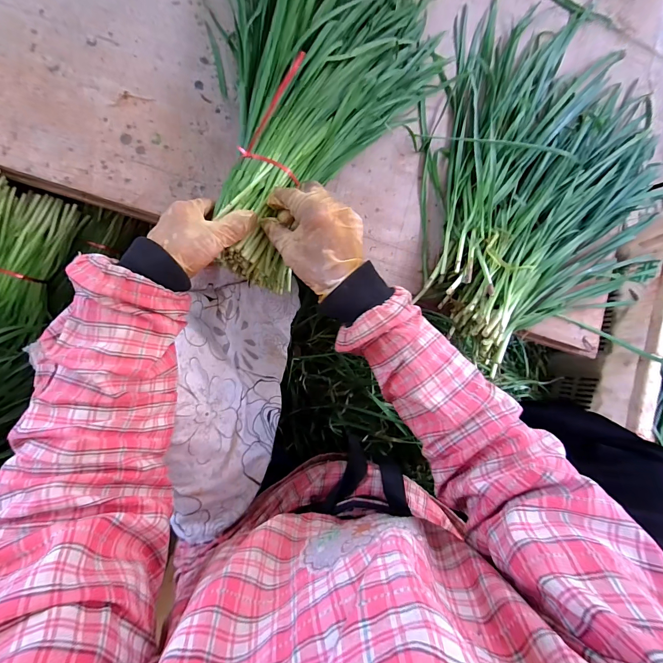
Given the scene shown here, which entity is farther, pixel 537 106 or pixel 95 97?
pixel 537 106

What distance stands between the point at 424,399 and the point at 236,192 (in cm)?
26.9

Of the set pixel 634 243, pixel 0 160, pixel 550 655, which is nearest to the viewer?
pixel 550 655

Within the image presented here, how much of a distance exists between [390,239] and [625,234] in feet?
1.15

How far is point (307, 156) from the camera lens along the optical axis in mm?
354

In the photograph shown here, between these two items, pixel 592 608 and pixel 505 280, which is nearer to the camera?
pixel 592 608

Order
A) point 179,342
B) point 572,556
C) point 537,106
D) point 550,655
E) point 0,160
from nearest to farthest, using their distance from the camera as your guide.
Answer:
point 550,655
point 572,556
point 179,342
point 0,160
point 537,106

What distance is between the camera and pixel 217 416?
0.36 m

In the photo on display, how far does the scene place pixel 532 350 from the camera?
28.85 inches

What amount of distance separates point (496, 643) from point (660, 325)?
1.842ft

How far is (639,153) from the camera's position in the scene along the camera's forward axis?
481 millimetres

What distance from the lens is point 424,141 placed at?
0.45m

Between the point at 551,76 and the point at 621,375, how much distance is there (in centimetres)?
48.4

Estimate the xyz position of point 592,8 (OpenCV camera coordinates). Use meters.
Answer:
(0.394, -0.491, 0.497)

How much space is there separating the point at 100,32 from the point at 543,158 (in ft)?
1.99

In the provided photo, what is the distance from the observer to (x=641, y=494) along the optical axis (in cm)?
40.0

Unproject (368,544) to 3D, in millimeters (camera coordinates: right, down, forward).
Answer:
(26, 153, 237)

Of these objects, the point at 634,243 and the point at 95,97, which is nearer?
the point at 95,97

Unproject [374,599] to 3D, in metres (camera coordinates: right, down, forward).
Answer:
(0.021, 0.132, 0.163)

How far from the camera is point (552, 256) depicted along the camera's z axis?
0.41 m

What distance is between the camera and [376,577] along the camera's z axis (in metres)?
0.18

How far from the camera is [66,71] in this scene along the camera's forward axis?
39.8cm

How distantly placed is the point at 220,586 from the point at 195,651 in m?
0.04
